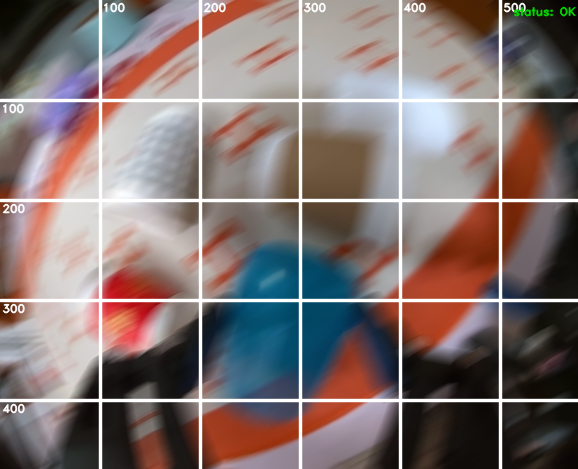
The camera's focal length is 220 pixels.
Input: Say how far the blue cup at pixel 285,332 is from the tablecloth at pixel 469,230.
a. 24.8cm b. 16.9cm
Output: b.
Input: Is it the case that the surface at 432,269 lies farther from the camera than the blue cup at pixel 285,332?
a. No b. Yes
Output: b.
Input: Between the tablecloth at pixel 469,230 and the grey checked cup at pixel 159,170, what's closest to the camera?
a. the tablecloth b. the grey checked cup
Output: b.
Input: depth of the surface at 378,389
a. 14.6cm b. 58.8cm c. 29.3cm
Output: a.
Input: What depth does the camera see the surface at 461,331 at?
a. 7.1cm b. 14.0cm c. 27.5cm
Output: b.
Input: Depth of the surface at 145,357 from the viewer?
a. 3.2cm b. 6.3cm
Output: b.
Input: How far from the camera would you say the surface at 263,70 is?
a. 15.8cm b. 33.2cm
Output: a.
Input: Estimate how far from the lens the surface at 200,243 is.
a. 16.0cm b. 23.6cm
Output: a.
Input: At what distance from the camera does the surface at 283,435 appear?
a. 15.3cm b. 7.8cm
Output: a.
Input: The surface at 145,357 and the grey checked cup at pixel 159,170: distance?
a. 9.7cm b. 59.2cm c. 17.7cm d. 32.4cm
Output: a.
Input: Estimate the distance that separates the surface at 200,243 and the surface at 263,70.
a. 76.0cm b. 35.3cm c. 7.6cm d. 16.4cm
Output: d.
